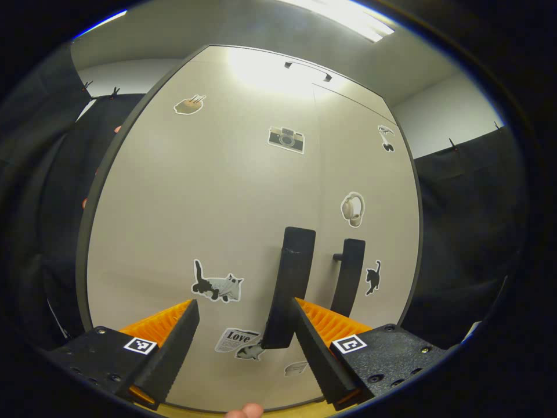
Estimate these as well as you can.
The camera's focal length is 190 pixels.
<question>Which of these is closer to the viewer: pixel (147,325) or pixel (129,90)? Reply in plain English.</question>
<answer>Pixel (147,325) is nearer the lens.</answer>
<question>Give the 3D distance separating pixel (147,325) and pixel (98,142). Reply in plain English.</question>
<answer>About 85.4 centimetres apart.</answer>
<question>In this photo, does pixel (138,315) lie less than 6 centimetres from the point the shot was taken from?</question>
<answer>no</answer>
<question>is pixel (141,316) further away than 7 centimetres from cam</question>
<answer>yes</answer>
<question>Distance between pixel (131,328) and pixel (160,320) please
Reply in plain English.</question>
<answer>Around 2.5 centimetres.</answer>
